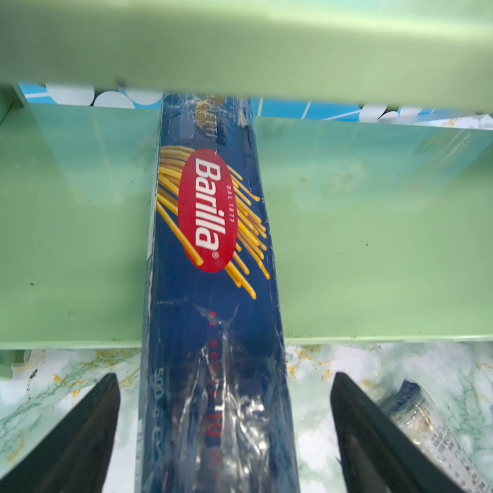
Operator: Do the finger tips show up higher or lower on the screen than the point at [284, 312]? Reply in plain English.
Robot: The finger tips are lower in the frame.
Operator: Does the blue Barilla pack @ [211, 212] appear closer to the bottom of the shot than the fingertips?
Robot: No.
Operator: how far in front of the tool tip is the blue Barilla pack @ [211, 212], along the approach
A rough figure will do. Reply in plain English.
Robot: Counting only the direction the gripper points, the blue Barilla pack @ [211, 212] is ahead of the jaw tips by 7 cm.
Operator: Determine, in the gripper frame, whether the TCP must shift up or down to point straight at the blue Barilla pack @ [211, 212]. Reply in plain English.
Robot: In the gripper's own frame, pointing straight at the blue Barilla pack @ [211, 212] requires the gripper to move up.
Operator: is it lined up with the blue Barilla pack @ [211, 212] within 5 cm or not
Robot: yes
